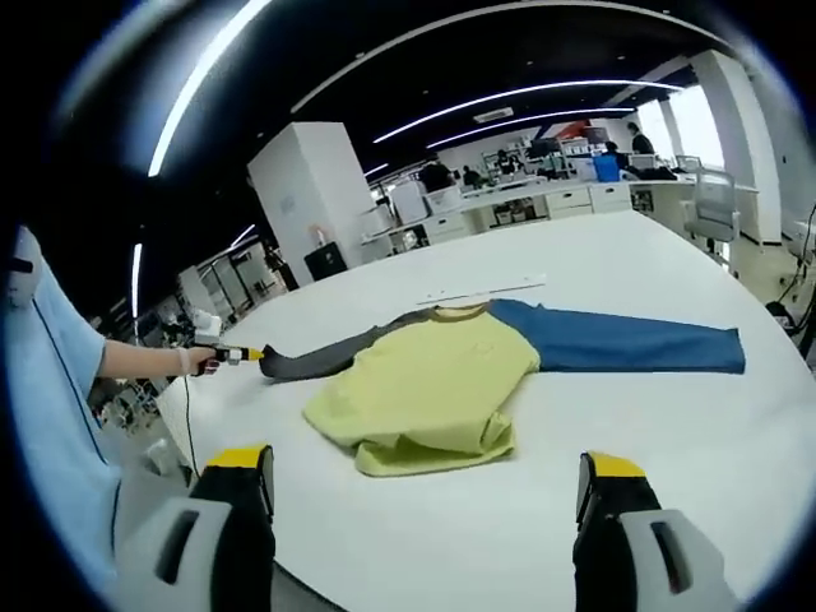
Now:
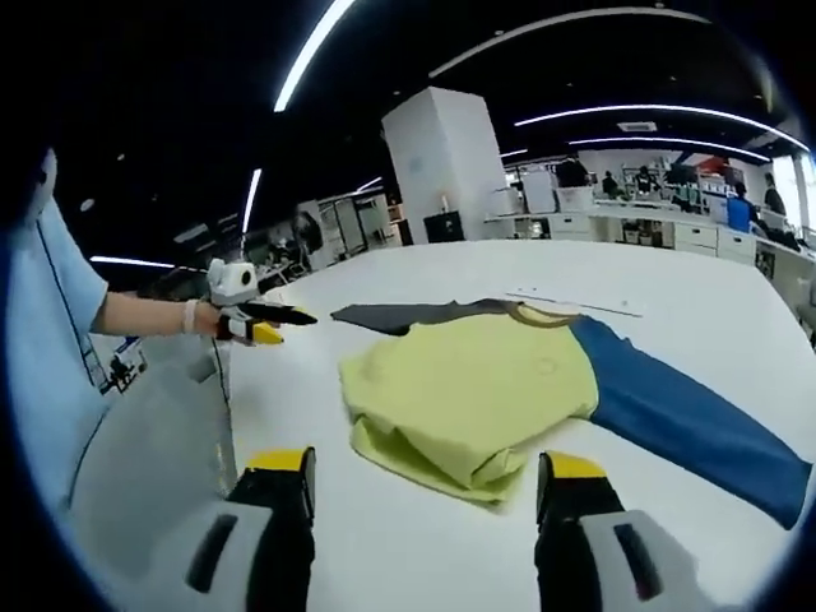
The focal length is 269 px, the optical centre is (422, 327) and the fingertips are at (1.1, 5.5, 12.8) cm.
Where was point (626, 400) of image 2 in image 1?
[561, 347]
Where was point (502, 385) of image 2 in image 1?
[460, 374]
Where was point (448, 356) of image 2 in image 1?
[399, 370]
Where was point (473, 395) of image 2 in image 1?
[441, 390]
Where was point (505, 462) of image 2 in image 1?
[500, 420]
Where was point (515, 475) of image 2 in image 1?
[510, 427]
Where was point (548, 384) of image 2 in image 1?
[494, 359]
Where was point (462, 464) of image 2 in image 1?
[469, 438]
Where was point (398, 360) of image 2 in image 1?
[358, 388]
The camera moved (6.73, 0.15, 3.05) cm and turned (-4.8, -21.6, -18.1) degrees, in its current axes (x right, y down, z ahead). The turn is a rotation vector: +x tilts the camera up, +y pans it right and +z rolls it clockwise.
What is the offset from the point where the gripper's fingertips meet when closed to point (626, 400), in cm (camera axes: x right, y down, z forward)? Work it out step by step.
Same point in image 1: (561, 347)
Lens distortion: too large to triangulate
Depth ≈ 20.7 cm
Right of the camera ≈ 20.7 cm
Down from the camera ≈ 7.4 cm
Offset = (right, down, depth) - fingertips = (20.7, 7.4, 20.7) - (1.1, 5.5, 12.8) = (19.6, 1.9, 7.9) cm
Between the fingers? no
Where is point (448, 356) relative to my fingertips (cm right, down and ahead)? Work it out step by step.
Same point in image 1: (399, 370)
Lens distortion: small
Corrected for the turn = (399, 370) rotated by (4.8, 21.6, 18.1) degrees = (492, 355)
Shift in x = 492 - 448 = 44 px
Pixels from centre = 492 - 422 = 70 px
Depth = (focal length * move right - pixels from centre * move ahead) / shift = (269 * 6.73 - 70 * 3.05) / 44 = (1810.37 - 213.5) / 44 = 1596.87 / 44 = 36.3 cm
Right of the camera = (x - centre x) * depth / focal length = (448 - 422) * 36.3 / 269 = 3.5 cm
Down from the camera = (y - centre y) * depth / focal length = (356 - 327) * 36.3 / 269 = 3.9 cm
Offset = (right, down, depth) - fingertips = (3.5, 3.9, 36.3) - (1.1, 5.5, 12.8) = (2.4, -1.6, 23.5) cm
Between the fingers? no
